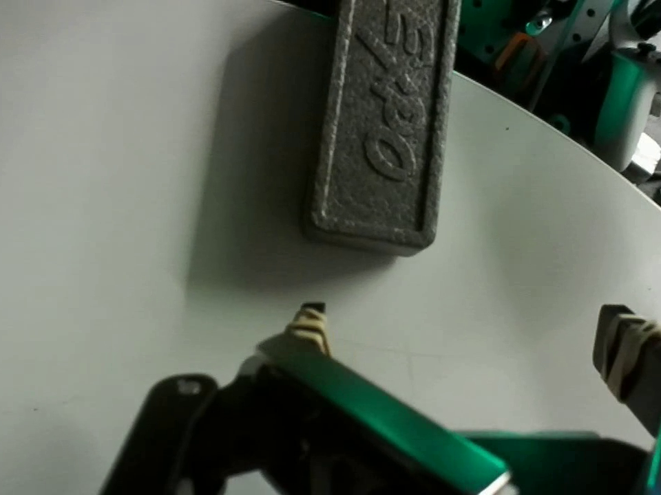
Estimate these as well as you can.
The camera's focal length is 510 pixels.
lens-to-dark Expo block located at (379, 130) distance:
19 centimetres
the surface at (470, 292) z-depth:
22 centimetres
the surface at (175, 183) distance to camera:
21 centimetres
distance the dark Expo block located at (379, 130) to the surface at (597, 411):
16 centimetres
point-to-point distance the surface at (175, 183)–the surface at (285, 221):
5 centimetres
